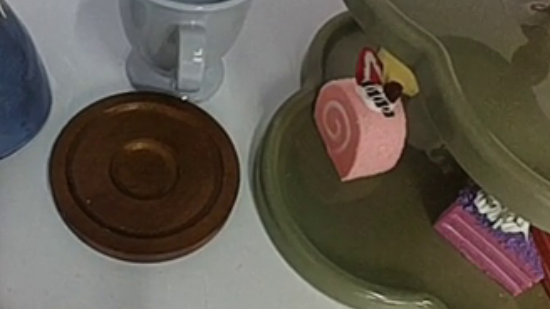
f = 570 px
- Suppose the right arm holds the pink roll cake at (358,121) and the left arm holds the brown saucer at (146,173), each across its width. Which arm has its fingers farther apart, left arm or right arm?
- left arm
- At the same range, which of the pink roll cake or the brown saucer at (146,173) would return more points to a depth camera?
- the brown saucer
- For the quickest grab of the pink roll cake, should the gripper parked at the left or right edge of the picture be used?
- right
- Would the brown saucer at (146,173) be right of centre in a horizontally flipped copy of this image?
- yes
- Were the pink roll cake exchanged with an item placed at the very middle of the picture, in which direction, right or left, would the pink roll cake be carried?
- left
